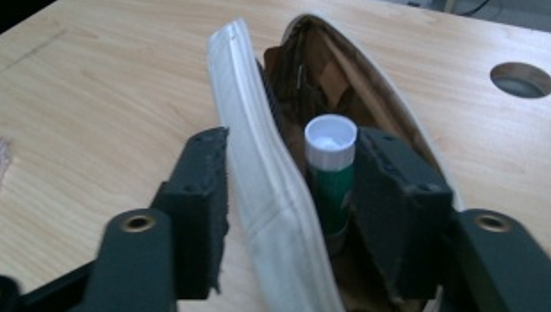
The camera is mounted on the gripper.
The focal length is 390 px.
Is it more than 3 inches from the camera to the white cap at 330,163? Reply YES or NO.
YES.
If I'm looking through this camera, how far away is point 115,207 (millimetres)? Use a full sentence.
The range from the camera to point 115,207 is 284 millimetres.
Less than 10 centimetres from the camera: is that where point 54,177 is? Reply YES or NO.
NO.
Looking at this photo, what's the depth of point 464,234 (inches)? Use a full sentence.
Seen from the camera, point 464,234 lies at a depth of 2.7 inches.
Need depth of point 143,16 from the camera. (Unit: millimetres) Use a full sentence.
From where the picture was taken, point 143,16 is about 456 millimetres away.
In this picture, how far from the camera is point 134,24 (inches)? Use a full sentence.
The camera sees point 134,24 at a depth of 17.6 inches.
